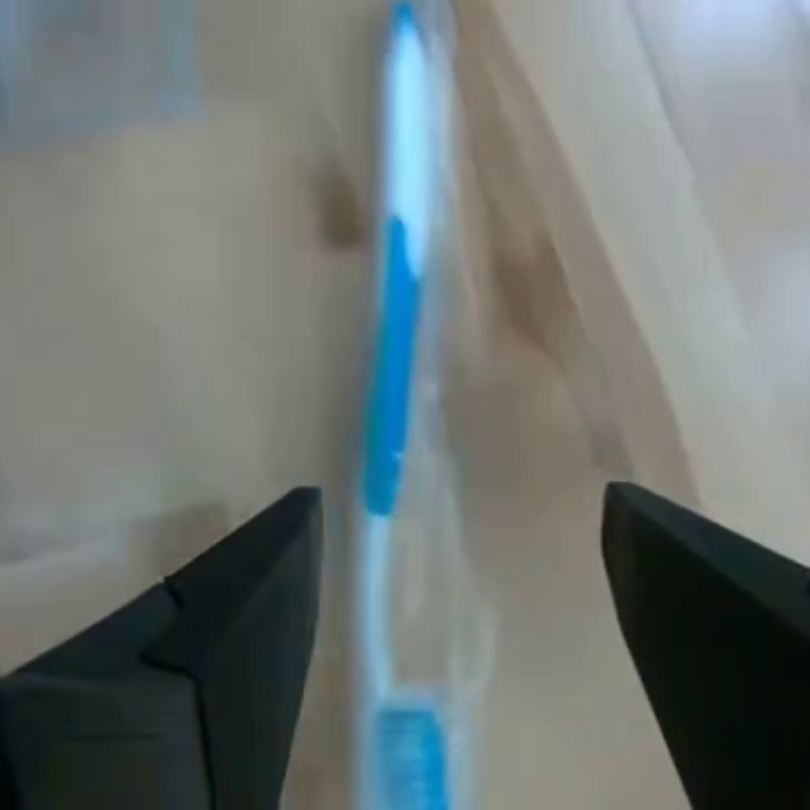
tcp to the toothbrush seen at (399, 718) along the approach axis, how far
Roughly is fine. 2 centimetres
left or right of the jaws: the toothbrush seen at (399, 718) left
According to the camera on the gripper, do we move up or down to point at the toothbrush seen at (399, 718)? down
